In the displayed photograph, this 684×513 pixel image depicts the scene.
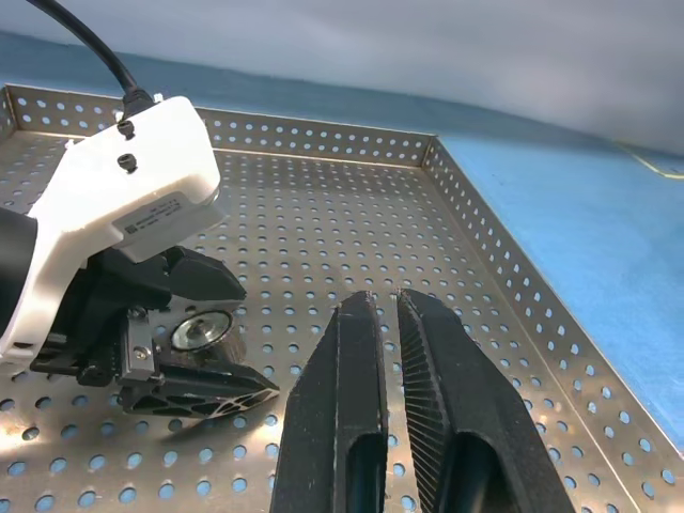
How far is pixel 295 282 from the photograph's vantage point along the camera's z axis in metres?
0.295

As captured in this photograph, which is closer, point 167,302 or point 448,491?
point 448,491

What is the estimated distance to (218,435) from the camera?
0.664ft

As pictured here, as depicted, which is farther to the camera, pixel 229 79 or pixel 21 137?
pixel 229 79

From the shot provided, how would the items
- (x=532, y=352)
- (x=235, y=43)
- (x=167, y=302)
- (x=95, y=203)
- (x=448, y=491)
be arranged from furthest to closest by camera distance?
(x=235, y=43) → (x=532, y=352) → (x=167, y=302) → (x=95, y=203) → (x=448, y=491)

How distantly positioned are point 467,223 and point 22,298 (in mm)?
340

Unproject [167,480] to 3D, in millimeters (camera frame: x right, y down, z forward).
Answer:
(-74, 99, 184)

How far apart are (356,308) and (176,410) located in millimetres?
138

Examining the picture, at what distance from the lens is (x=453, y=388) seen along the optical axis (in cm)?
6.4

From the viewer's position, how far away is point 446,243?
0.369 m

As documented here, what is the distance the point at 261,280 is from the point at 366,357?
0.225m

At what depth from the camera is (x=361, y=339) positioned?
7.6 centimetres

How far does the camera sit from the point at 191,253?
24.4 cm

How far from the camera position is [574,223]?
0.470 metres

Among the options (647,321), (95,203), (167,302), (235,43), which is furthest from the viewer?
(235,43)

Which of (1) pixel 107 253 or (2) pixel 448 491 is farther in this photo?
(1) pixel 107 253

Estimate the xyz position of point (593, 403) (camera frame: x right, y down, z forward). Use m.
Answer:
(0.156, 0.090, 0.253)

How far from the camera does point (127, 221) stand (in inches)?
5.20

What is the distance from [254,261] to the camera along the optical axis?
30.5cm

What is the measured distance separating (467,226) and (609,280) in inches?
5.71

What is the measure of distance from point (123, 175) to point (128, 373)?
70mm

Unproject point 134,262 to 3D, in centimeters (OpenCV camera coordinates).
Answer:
(-7.1, 0.3, 14.8)

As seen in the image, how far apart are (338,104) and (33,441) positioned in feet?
1.658
